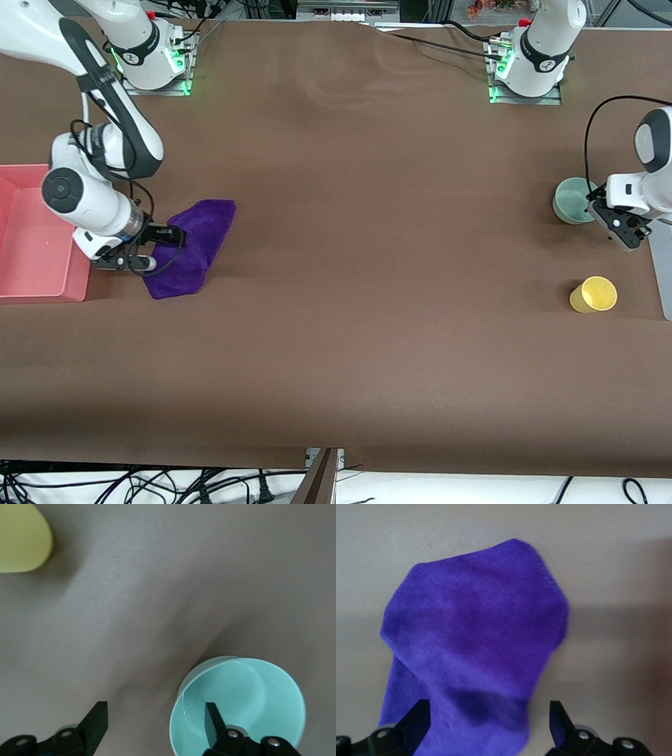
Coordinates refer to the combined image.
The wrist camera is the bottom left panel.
**Does the end effector need a leftward or rightward shift to align with the bowl at (252, 699)?**
My answer: right.

**Estimate how much forward motion is left before the fingertips draw even with the bowl at (252, 699).**
42 millimeters.

